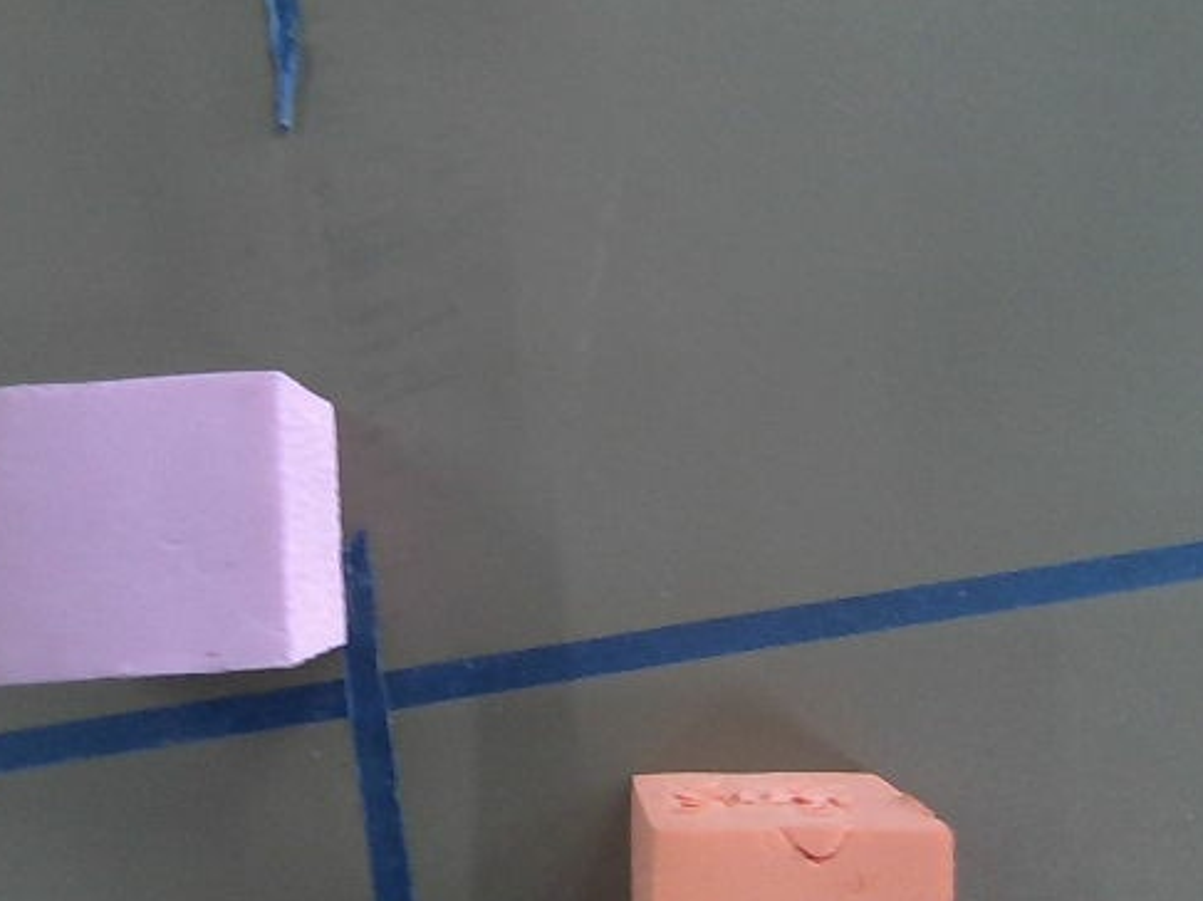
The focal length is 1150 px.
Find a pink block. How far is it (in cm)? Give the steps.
Location: (152, 533)
Endpoints: (142, 380), (160, 672)
Span in the image = sqrt((160 - 142)**2 + (672 - 380)**2) = 293 px
Actual span ~ 6.0 cm
Distance from the camera = focal length * actual span / span in the image = 1150 * 6.0 / 293 = 23.5 cm
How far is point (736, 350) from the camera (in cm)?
30.9
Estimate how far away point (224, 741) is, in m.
0.295
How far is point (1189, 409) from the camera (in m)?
0.315
